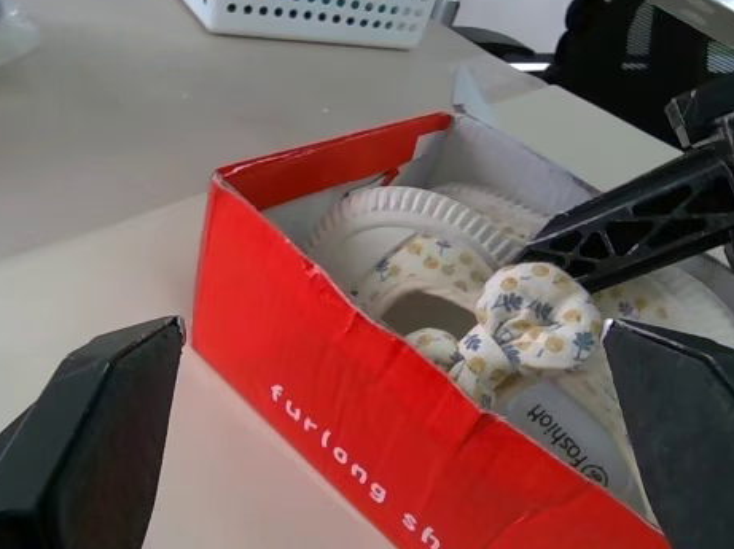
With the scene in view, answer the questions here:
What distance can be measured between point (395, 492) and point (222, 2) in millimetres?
407

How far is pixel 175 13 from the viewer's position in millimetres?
504

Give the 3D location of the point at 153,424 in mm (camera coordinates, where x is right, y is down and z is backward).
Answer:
(-30, 21, -85)

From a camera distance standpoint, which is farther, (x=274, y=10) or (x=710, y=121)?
(x=274, y=10)

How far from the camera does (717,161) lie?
0.180m

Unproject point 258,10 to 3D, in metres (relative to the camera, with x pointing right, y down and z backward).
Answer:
(-0.083, -0.202, -0.488)

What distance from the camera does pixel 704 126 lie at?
7.68 inches

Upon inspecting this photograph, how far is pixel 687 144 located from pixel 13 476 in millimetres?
206

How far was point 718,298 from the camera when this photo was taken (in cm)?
24.9

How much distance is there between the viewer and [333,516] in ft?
0.609

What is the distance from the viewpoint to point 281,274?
0.183m

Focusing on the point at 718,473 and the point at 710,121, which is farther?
the point at 710,121

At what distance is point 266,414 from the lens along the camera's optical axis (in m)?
0.213

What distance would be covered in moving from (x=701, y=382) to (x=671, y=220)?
0.422 feet

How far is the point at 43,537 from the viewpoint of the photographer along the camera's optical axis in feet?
0.189

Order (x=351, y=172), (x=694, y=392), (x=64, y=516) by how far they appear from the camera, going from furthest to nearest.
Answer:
(x=351, y=172) > (x=694, y=392) > (x=64, y=516)

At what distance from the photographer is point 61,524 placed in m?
0.059

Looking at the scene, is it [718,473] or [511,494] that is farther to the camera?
[511,494]

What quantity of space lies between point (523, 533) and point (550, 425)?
0.148 feet

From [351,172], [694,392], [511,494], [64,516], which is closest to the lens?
[64,516]

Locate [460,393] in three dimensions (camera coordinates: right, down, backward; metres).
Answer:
(0.023, 0.030, -0.158)

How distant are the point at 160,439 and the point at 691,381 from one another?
0.073m
